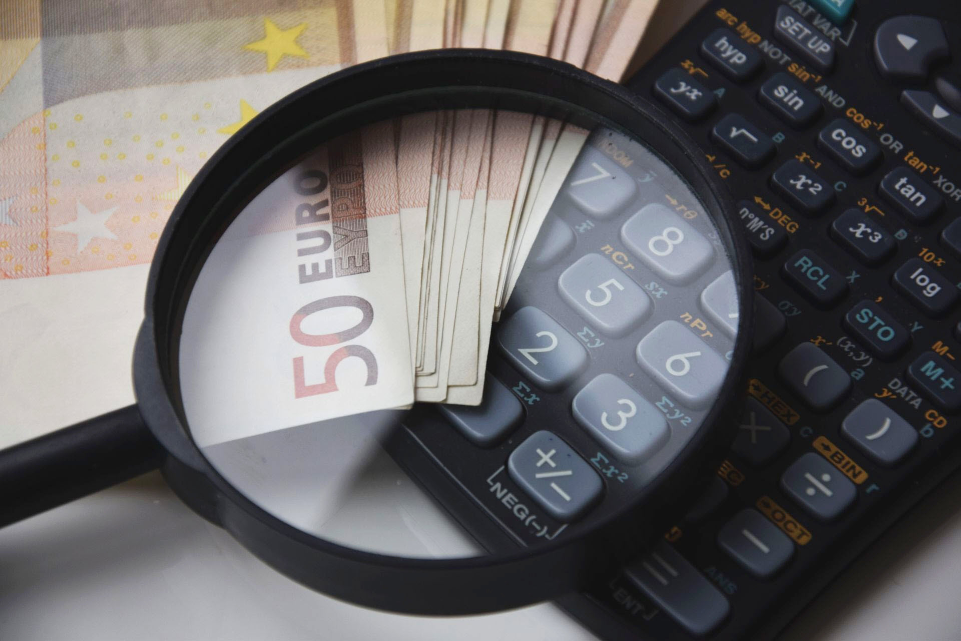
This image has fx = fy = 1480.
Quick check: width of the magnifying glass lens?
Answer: 0.069 metres
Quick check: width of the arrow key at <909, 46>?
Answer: 0.010 metres
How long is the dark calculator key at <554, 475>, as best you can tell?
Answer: 0.011 metres
